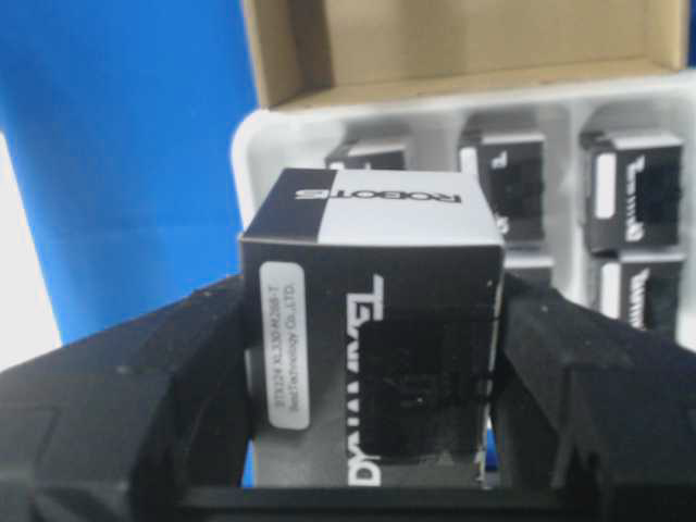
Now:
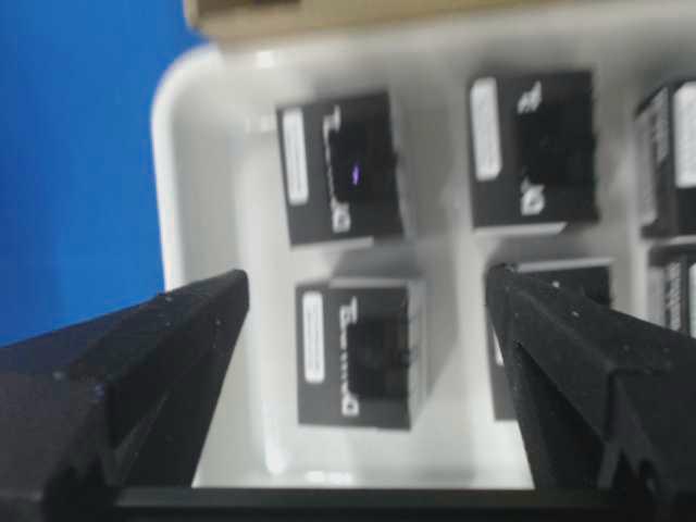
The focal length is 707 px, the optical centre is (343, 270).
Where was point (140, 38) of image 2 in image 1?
[211, 74]
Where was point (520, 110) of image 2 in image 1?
[494, 166]
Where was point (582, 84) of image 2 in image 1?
[534, 151]
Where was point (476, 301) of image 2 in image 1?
hidden
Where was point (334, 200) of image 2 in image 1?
hidden
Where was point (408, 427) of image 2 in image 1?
hidden
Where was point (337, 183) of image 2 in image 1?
hidden
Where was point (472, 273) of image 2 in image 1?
hidden
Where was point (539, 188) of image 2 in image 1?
[505, 219]
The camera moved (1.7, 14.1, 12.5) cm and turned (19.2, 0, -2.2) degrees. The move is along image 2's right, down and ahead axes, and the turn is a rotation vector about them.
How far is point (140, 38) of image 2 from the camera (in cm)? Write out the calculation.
Match in image 1: (211, 74)
Lens distortion: small
Corrected for the turn = (211, 74) rotated by (-19.2, 0, 2.2) degrees = (219, 311)
Disparity in y = 311 - 38 = 273 px
Pixels from centre = 311 - 270 = 41 px
Depth = (focal length * move down - pixels from centre * move ahead) / disparity = (707 * 14.1 - 41 * 12.5) / 273 = (9968.7 - 512.5) / 273 = 9456.2 / 273 = 34.6 cm
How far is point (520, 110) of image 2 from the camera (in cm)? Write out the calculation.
Match in image 1: (494, 166)
Lens distortion: small
Corrected for the turn = (494, 166) rotated by (-19.2, 0, 2.2) degrees = (495, 411)
Disparity in y = 411 - 110 = 301 px
Pixels from centre = 411 - 270 = 141 px
Depth = (focal length * move down - pixels from centre * move ahead) / disparity = (707 * 14.1 - 141 * 12.5) / 301 = (9968.7 - 1762.5) / 301 = 8206.2 / 301 = 27.3 cm
